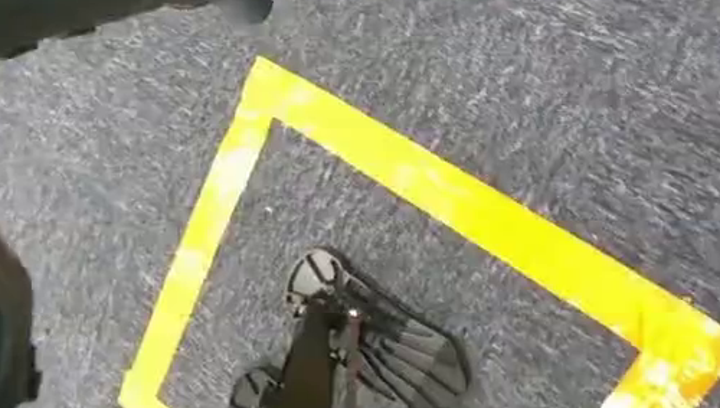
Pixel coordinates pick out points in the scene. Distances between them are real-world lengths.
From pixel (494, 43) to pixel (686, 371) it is 359mm.
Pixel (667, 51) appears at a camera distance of 550mm.
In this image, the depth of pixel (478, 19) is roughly 636mm.
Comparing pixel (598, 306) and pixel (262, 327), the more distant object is pixel (262, 327).
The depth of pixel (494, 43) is 630mm.
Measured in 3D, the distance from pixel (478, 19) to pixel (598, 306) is 310mm.
